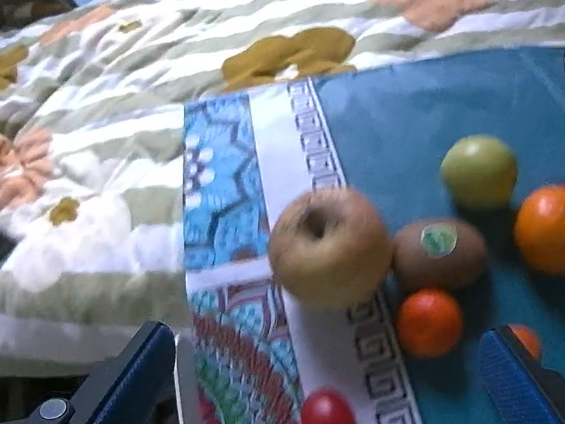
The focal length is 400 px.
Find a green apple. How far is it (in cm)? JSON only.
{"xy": [477, 170], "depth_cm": 25.1}
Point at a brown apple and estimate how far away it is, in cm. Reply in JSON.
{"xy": [329, 248], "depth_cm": 20.7}
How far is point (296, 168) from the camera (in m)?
0.315
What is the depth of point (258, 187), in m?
0.307
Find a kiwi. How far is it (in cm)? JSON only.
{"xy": [437, 252], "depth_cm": 22.6}
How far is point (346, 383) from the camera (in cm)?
22.4
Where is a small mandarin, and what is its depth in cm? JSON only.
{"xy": [427, 323], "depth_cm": 21.2}
